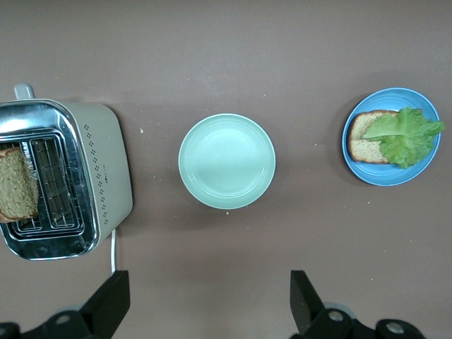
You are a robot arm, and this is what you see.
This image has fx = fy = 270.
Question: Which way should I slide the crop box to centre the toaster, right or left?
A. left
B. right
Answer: A

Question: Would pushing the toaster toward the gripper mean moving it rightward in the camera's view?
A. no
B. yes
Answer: B

